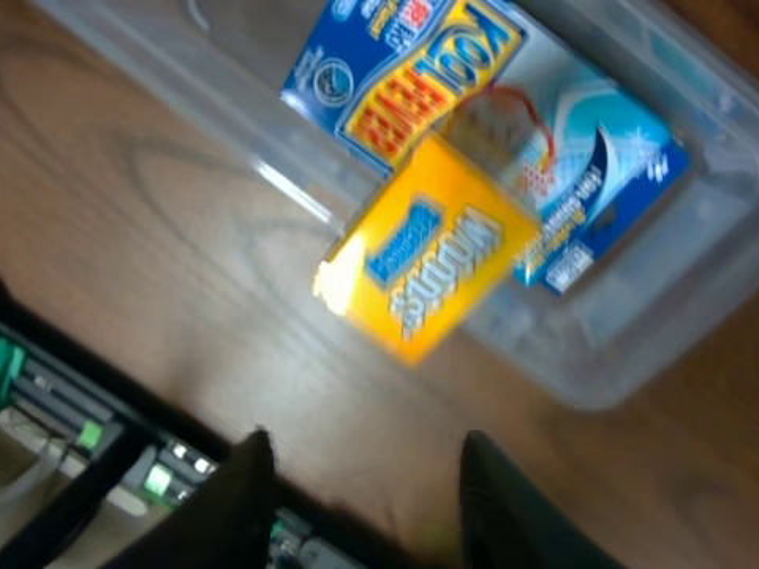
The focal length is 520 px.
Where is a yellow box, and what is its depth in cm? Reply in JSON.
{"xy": [432, 245], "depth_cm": 13.7}
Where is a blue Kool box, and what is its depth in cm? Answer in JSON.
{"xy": [451, 65], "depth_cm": 24.8}
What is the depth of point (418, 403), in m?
0.35
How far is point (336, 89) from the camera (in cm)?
26.4
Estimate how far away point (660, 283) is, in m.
0.23
